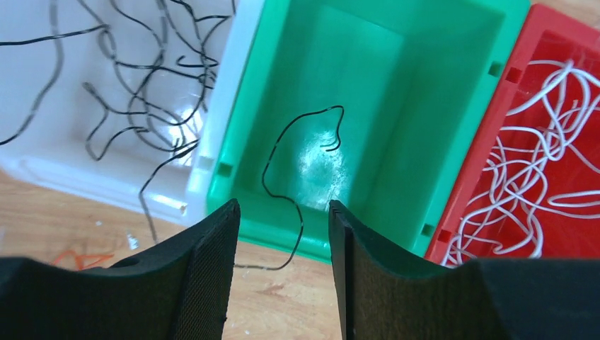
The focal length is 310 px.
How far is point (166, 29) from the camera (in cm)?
20.0
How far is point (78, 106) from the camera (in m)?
0.206
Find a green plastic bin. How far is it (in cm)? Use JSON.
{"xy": [400, 59], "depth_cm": 22.1}
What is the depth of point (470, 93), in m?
0.159
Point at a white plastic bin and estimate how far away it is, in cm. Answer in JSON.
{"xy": [47, 159], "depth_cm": 17.6}
